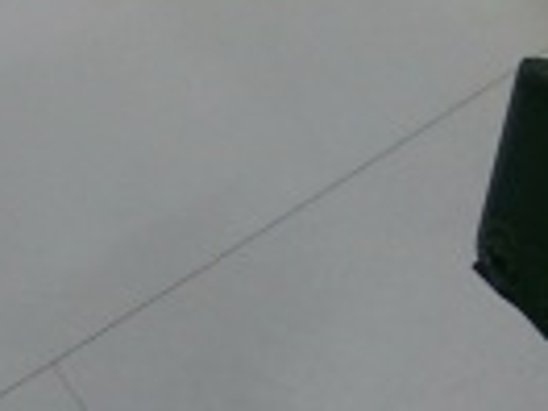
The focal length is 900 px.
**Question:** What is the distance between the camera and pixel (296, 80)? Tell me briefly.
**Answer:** About 25.5 cm from the camera.

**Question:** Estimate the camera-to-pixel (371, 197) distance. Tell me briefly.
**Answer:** About 23.9 cm from the camera.

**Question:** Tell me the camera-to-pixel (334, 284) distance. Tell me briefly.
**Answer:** Depth: 22.4 cm.

